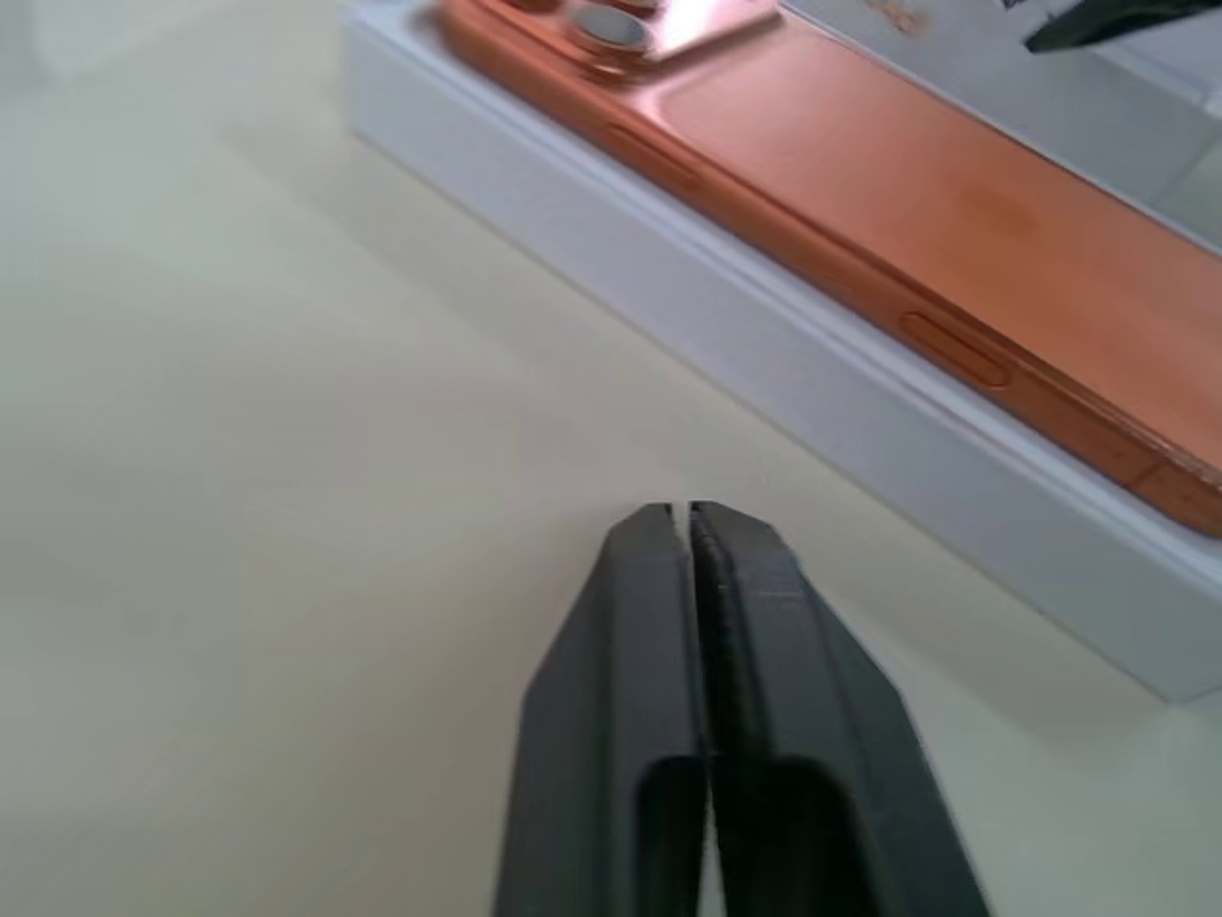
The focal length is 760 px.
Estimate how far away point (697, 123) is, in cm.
11.8
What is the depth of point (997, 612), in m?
0.120
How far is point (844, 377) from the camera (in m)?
0.111
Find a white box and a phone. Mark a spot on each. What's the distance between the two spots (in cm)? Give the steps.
White box: pixel (1114, 572), depth ~ 10.4 cm
Phone: pixel (1075, 310), depth ~ 11.1 cm
Offset in the image plane ~ 3.8 cm
Depth offset = 11.1 - 10.4 = 0.7 cm
Total distance = sqrt(offset in the image plane**2 + depth offset**2) = sqrt(3.8**2 + 0.7**2) = 3.9 cm
